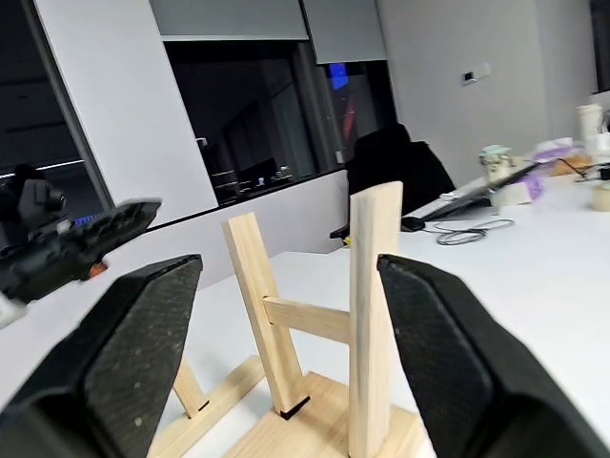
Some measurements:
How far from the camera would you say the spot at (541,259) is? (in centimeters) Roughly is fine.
48 centimeters.

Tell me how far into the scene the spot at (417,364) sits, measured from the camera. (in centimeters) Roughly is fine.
7 centimeters.

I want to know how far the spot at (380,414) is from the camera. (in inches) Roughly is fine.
9 inches.

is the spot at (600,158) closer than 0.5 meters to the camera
No.

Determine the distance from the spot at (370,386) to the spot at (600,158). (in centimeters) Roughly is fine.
120 centimeters.

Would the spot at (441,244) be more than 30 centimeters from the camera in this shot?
Yes.

